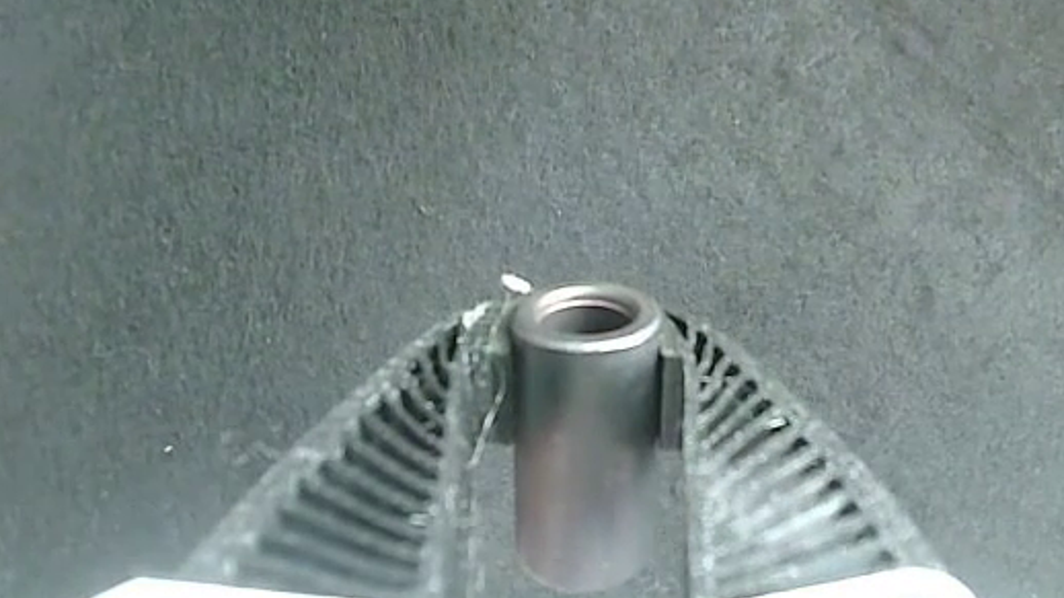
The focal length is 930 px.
How long would the dark grey sleeve be if I held it up to a ruler, in m? Format: JSON Answer: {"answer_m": 0.042}
Width across the dark grey sleeve, please. [m] Format: JSON Answer: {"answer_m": 0.019}
